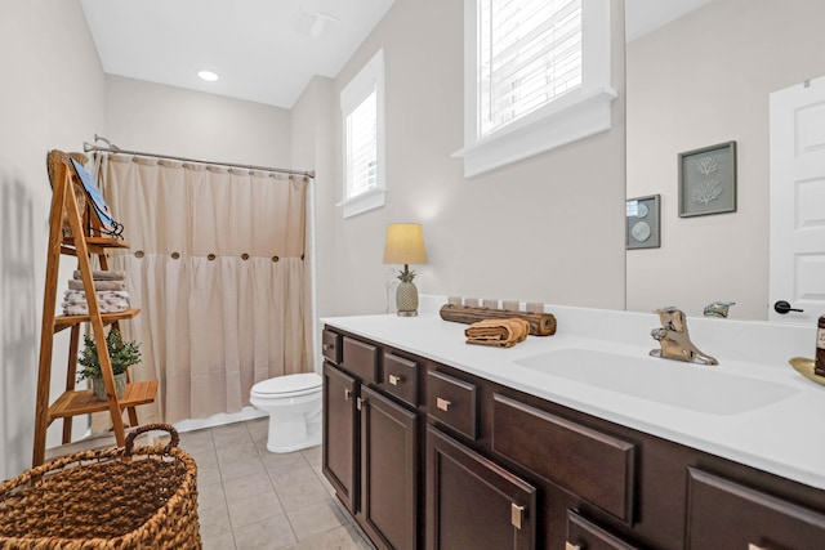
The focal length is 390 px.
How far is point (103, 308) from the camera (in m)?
1.606
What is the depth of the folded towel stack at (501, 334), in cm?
121.0
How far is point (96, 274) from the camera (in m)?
1.718
